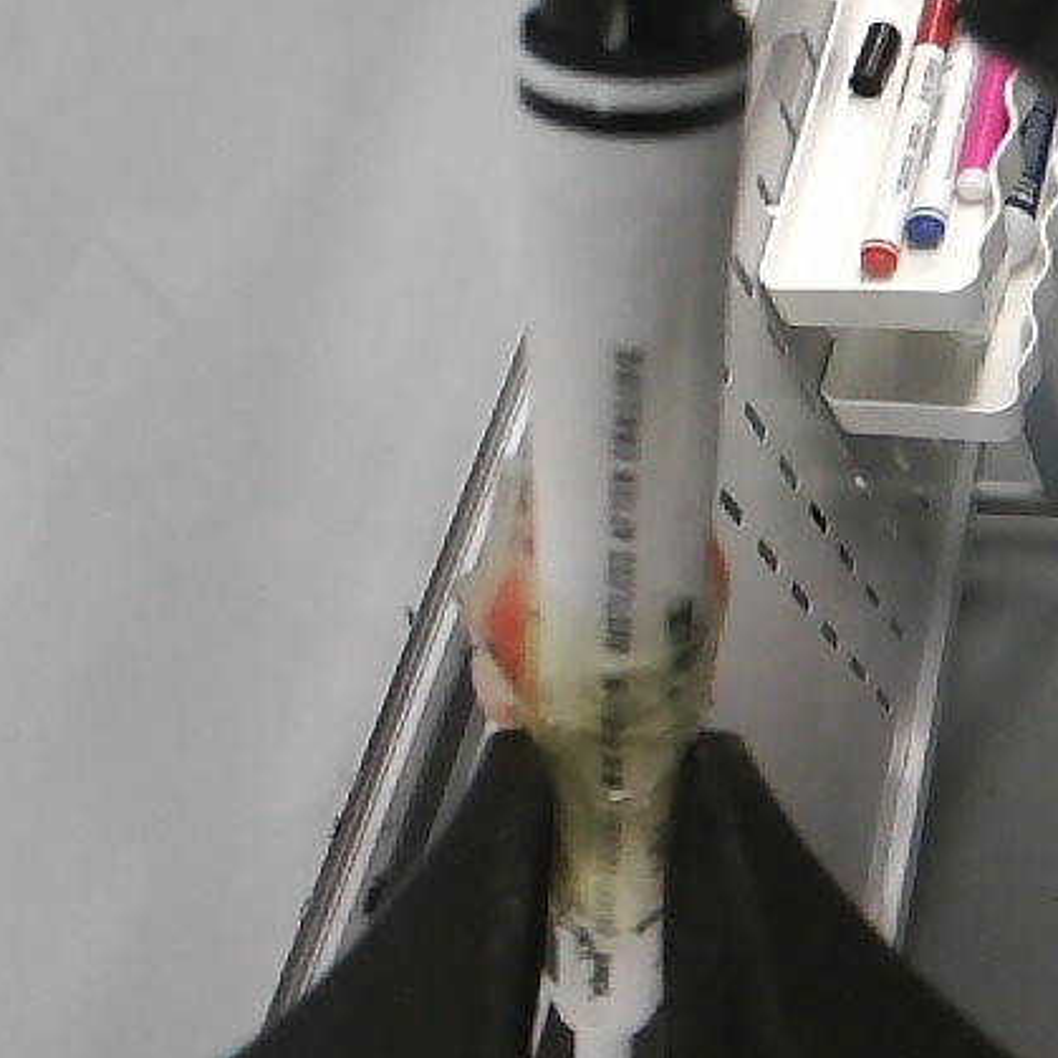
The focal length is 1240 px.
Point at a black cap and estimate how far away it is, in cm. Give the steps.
Pixel: (630, 1)
Endpoints: (541, 3), (733, 3)
Span in pixels = 733 - 541 = 192 px
Real span: about 1.2 cm
Distance from the camera = focal length * real span / span in pixels = 1240 * 1.2 / 192 = 7.8 cm
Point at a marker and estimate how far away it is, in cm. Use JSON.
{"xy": [882, 241], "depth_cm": 49.2}
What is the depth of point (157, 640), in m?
0.242
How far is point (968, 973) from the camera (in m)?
0.953
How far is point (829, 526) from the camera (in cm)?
57.4
